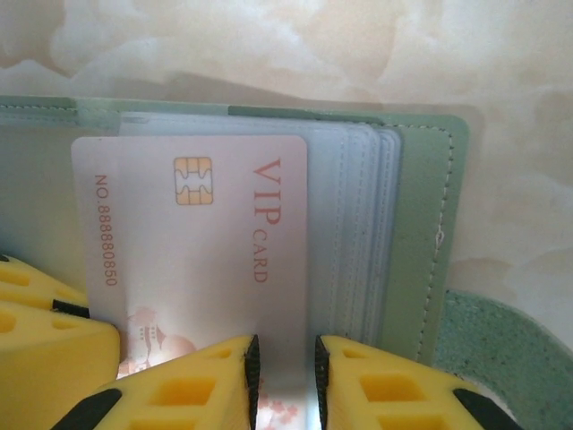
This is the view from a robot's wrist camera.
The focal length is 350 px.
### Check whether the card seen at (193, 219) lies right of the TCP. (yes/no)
No

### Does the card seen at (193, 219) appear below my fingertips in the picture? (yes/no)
No.

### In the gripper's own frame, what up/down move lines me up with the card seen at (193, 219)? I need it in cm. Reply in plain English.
The gripper's vertical error to the card seen at (193, 219), expressed in its own frame, is 3.5 cm up.

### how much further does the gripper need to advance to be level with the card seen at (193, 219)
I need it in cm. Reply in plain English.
The axial distance from the jaws to the card seen at (193, 219) is 0.8 cm.

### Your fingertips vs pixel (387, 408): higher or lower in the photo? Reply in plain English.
In the photo, the fingertips appear higher than pixel (387, 408).

